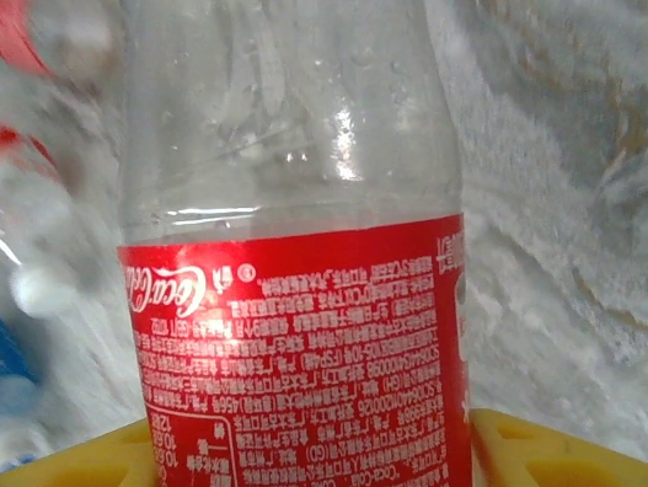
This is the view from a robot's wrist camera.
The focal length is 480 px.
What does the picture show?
A close-up of a clear Coca-Cola bottle with an upside-down label, above a marbled grey surface, with yellow gripper fingers at the bottom edge and other blurry items on the left.

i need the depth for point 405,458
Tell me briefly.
The camera is separated from point 405,458 by 0.062 m.

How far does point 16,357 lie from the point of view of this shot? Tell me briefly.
Point 16,357 is at a depth of 0.303 m.

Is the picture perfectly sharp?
No, it looks somewhat soft and grainy.

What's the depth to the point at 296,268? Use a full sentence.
The camera sees the point at 296,268 at a depth of 0.057 m.

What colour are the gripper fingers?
The gripper fingers are yellow.

